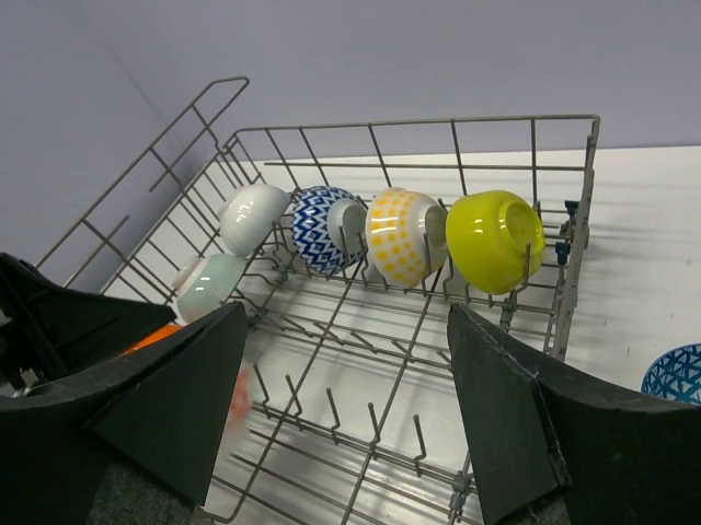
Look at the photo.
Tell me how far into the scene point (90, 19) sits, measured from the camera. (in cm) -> 78.1 cm
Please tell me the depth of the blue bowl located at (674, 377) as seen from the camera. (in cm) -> 36.2 cm
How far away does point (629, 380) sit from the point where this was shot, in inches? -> 15.8 in
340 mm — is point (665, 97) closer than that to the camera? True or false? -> false
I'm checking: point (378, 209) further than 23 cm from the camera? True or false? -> true
